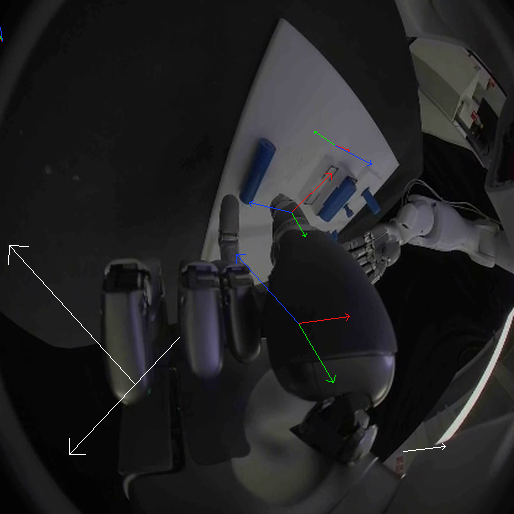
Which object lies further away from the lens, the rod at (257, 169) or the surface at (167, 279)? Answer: The surface at (167, 279)
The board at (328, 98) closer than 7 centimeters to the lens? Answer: No
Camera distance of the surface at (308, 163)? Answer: 16.5 centimeters
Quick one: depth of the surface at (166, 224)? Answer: 15.1 centimeters
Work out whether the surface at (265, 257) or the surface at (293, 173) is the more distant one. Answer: The surface at (265, 257)
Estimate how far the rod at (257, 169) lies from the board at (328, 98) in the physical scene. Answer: 8.5 centimeters
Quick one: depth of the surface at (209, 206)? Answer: 16.0 centimeters
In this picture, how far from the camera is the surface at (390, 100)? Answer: 13.2 centimeters
